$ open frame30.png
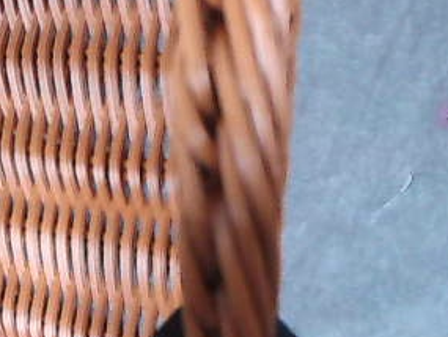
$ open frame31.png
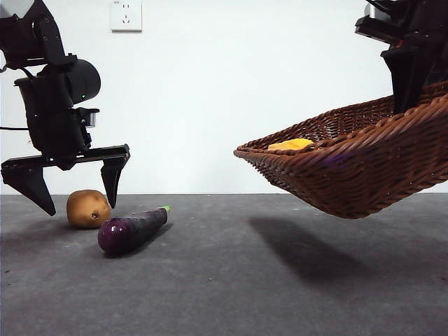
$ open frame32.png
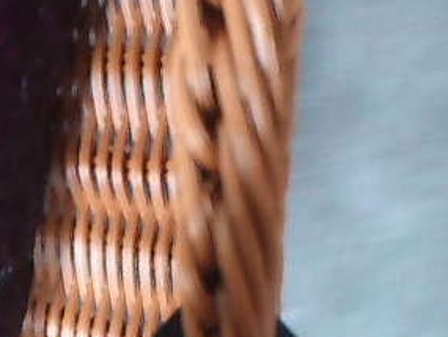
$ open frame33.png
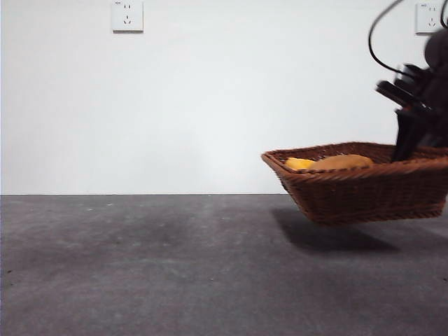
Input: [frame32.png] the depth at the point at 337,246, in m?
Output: 0.214 meters
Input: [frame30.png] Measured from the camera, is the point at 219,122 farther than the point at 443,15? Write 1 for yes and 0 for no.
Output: 0
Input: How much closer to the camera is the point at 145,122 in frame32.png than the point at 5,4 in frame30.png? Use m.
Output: 0.030 meters
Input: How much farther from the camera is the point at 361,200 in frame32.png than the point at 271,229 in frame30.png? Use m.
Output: 0.118 meters
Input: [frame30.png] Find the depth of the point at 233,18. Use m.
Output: 0.088 meters
